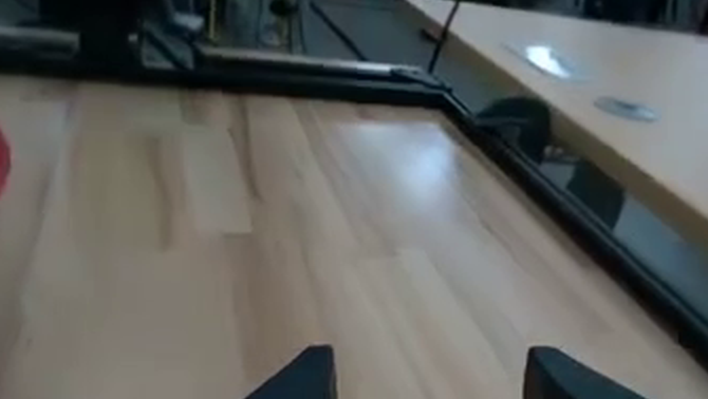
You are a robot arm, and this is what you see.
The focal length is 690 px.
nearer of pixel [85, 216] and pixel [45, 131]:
pixel [85, 216]
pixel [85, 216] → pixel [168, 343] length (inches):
5.9
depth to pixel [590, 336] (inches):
15.9
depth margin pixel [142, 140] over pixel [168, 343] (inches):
9.4
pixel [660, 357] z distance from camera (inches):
15.5
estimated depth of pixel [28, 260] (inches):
15.4
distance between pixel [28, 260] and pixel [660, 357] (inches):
14.6
